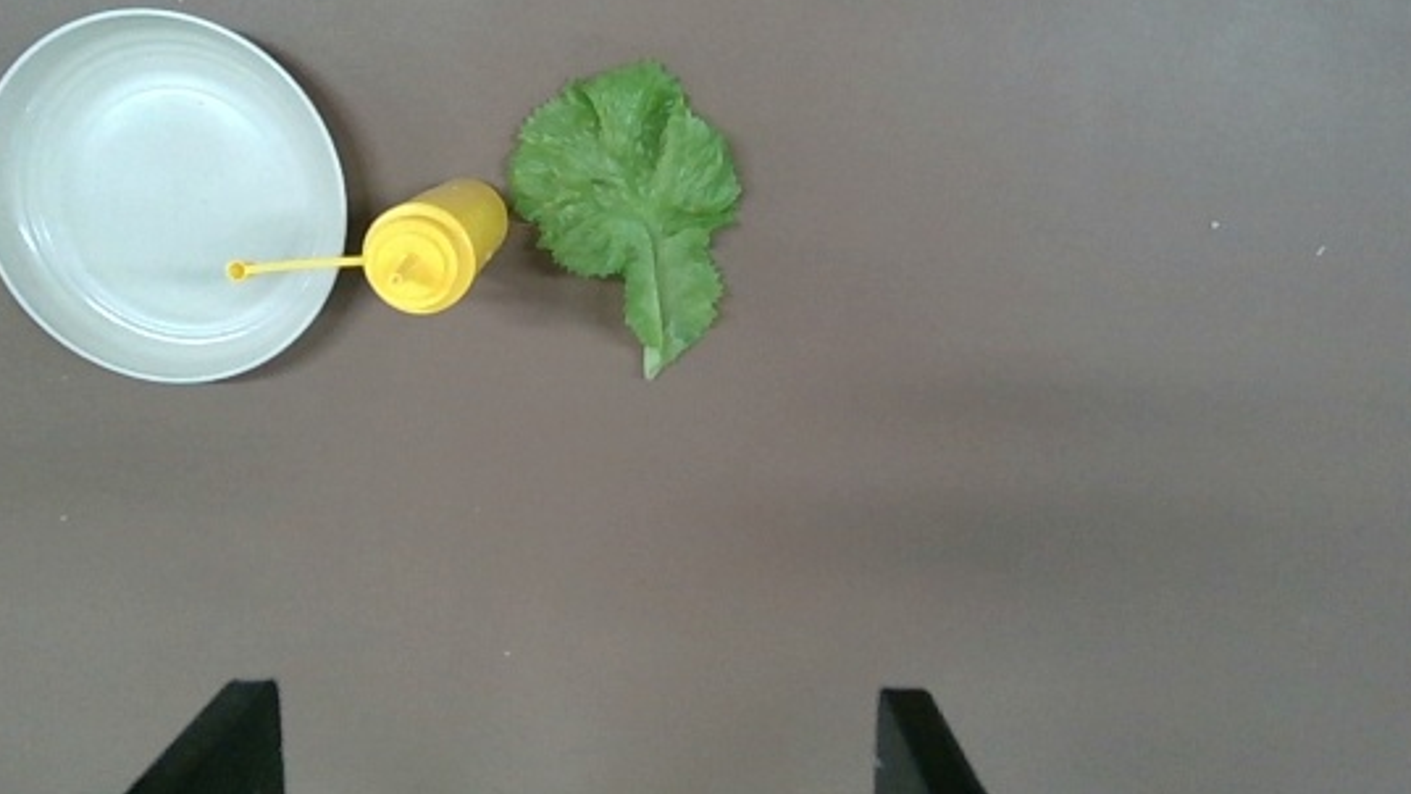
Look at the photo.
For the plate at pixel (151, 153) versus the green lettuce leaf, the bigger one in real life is the plate.
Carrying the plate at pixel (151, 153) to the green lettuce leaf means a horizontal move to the right in the frame.
